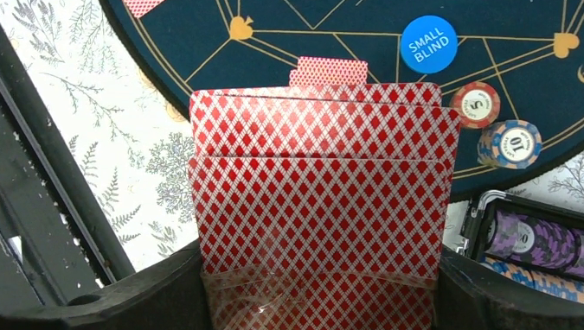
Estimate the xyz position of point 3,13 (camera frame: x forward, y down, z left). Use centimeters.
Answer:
(37.4, -14.1, 26.8)

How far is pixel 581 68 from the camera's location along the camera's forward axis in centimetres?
31.9

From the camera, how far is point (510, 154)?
11.62 inches

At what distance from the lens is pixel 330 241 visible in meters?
0.097

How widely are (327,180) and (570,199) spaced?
1.124 ft

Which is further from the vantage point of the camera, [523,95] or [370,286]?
[523,95]

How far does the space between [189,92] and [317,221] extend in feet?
0.943

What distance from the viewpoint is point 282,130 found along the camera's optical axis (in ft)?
0.313

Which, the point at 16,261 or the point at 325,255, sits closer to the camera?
the point at 325,255

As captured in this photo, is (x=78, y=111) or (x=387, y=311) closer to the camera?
(x=387, y=311)

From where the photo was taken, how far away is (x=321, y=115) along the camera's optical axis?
0.305 ft

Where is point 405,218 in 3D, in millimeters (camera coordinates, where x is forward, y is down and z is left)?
(93, 14, -29)

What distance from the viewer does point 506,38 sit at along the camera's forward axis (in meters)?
0.325

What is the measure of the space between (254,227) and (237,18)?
29.2 cm

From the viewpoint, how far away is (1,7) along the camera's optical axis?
37.4 centimetres

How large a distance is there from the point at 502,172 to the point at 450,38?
0.425 ft

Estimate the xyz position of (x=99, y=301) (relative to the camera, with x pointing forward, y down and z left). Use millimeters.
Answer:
(74, 27, 38)

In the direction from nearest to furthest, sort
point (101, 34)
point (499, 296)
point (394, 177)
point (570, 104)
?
point (499, 296) < point (394, 177) < point (570, 104) < point (101, 34)

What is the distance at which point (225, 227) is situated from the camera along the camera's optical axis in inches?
3.97

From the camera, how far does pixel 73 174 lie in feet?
1.227

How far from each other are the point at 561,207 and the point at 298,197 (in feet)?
1.000

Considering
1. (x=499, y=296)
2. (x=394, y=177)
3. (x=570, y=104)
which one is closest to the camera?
(x=499, y=296)

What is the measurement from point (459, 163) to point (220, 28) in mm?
250
